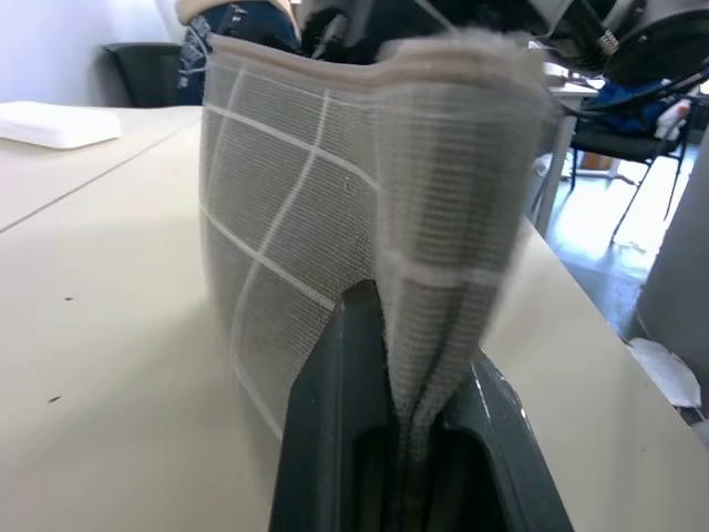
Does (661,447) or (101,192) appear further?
(101,192)

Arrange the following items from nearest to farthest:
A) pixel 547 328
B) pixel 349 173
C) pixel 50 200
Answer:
1. pixel 349 173
2. pixel 547 328
3. pixel 50 200

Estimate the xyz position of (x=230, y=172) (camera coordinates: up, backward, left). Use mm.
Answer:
(29, -134, 38)

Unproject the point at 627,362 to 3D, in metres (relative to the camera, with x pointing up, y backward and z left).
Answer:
(-0.048, -0.221, -0.140)

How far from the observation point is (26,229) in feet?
1.046

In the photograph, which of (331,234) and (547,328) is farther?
(547,328)

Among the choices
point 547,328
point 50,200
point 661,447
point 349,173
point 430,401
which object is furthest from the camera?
point 50,200

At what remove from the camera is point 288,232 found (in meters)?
0.109

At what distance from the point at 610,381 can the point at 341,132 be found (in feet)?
0.621

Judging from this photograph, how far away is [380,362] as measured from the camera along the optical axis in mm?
64

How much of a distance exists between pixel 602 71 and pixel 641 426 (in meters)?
0.226

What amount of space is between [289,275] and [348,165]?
1.22 inches

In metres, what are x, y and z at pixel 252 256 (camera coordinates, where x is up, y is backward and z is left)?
(0.003, -0.121, 0.028)

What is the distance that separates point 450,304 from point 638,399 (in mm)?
192

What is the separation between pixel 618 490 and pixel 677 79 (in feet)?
0.880

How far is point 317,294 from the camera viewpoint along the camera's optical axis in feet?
0.334

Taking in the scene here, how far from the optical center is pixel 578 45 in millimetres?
267

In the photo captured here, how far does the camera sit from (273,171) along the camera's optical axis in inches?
4.60

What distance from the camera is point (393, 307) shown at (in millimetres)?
61

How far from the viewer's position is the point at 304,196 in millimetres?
106

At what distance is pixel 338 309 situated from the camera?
0.075m

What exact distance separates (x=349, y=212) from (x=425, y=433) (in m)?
0.051

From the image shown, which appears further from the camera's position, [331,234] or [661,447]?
[661,447]
